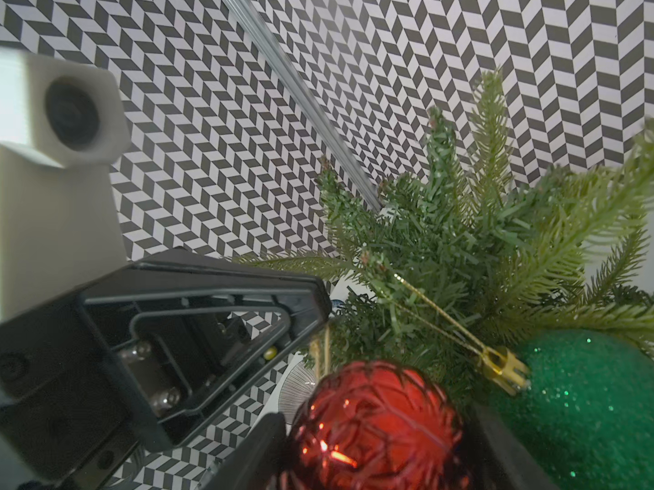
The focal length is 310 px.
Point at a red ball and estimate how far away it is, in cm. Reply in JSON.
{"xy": [376, 442], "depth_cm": 6.8}
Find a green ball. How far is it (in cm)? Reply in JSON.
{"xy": [599, 423], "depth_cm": 9.2}
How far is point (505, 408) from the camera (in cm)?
11.2
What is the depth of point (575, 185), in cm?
13.1
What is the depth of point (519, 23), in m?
0.401
